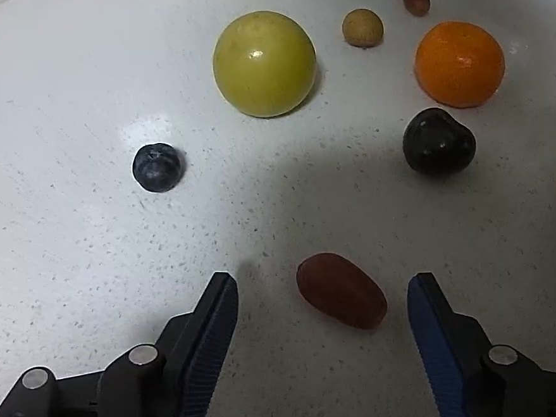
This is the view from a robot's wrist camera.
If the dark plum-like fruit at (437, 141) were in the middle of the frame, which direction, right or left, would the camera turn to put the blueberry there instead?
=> Left.
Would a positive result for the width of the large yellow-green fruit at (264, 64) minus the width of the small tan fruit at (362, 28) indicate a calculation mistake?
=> No.
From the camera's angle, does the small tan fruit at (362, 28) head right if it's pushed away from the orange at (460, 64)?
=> No.
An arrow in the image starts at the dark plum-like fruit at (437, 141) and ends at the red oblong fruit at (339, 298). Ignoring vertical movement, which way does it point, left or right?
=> Left.
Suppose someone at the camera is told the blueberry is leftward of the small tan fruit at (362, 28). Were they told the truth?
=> Yes.
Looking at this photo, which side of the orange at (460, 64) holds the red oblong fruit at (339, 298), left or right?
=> Left.
